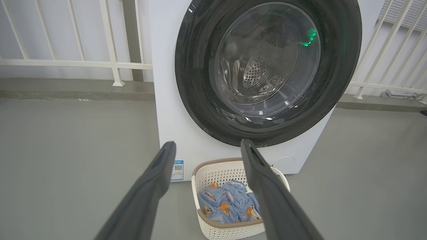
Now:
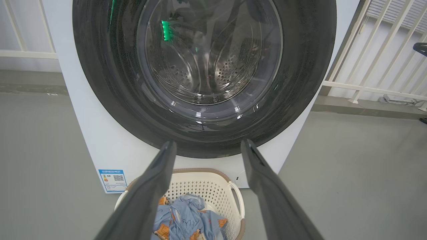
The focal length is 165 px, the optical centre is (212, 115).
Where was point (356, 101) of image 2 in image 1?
[360, 97]
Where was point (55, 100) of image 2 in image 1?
[89, 105]
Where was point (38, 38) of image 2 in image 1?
[70, 48]
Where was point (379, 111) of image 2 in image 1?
[382, 105]
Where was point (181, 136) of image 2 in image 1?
[237, 131]
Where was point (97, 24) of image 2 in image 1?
[191, 49]
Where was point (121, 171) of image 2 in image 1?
[182, 161]
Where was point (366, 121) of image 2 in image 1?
[371, 115]
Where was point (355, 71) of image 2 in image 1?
[360, 69]
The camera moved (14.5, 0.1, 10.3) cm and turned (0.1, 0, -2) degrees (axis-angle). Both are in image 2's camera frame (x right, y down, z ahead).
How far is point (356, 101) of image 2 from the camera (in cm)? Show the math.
Same point in image 1: (360, 97)
Lens distortion: too large to triangulate
Estimated depth ≈ 135.7 cm
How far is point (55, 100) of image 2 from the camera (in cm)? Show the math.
Same point in image 1: (89, 105)
Lens distortion: too large to triangulate
Estimated depth ≈ 96.5 cm
